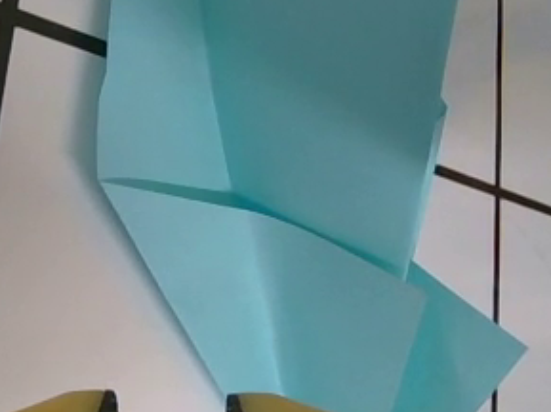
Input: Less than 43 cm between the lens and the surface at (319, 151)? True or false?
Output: true
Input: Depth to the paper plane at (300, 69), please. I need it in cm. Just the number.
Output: 19.0
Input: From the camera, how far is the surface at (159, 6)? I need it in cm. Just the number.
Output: 17.9
